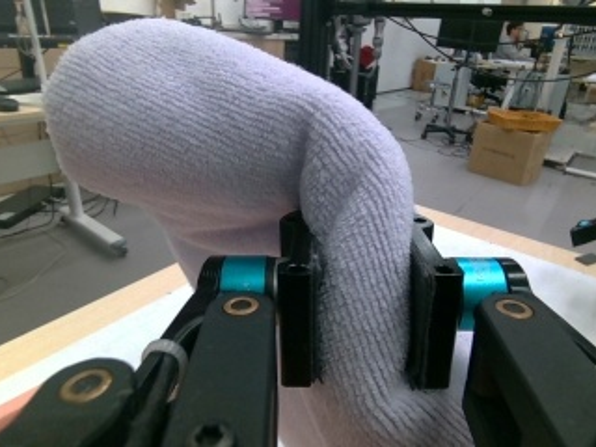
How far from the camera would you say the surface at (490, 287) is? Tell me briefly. Its depth is about 0.08 m.
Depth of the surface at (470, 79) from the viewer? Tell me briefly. It's roughly 4.11 m from the lens.
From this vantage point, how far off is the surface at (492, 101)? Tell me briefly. About 4.09 m.
